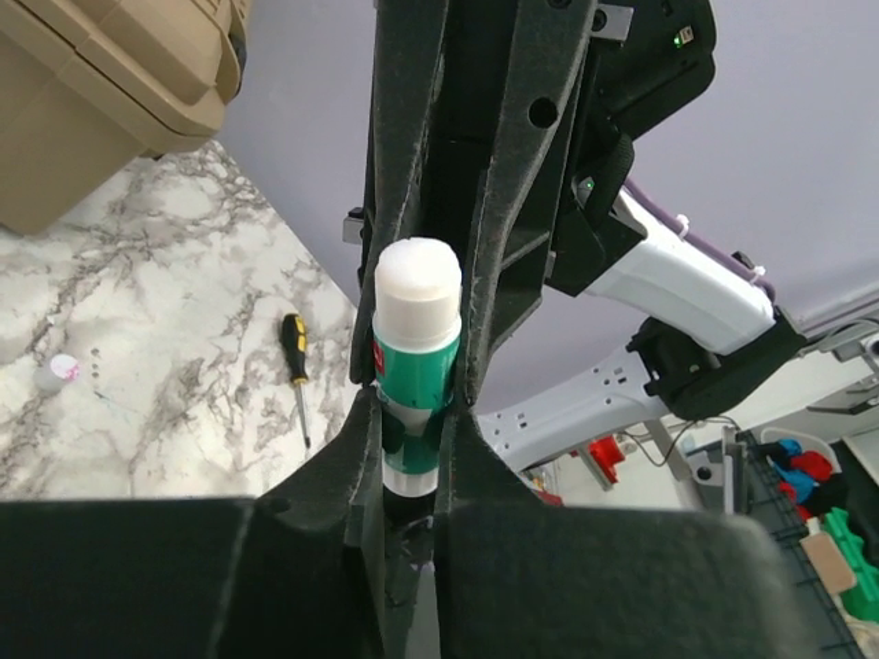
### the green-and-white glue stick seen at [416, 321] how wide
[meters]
0.016 meters

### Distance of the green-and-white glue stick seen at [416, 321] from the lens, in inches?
4.3 inches

